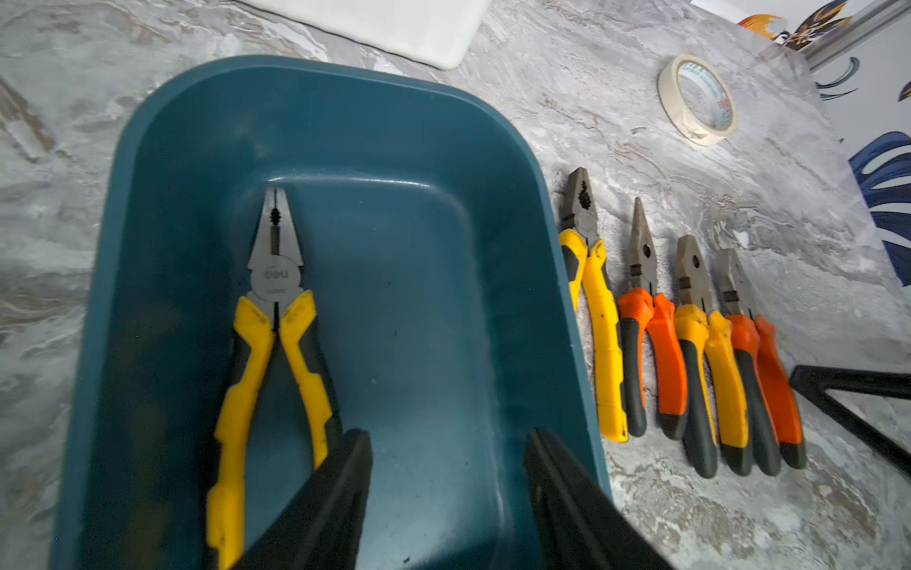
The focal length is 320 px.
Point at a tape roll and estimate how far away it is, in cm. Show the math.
Location: (688, 66)
Edge pixels: (672, 61), (721, 139)
Size in pixels = √((721 − 672)² + (139 − 61)²) = 92 px
Real size ≈ 9.0 cm
Depth = focal length × real size / size in pixels = 320 × 9.0 / 92 = 31.3 cm
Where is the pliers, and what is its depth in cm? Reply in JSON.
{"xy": [583, 246], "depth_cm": 21.9}
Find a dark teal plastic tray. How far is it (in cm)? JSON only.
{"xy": [406, 171], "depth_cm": 19.1}
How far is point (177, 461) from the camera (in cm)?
11.6
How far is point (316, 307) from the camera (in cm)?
16.3
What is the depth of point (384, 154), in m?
0.177
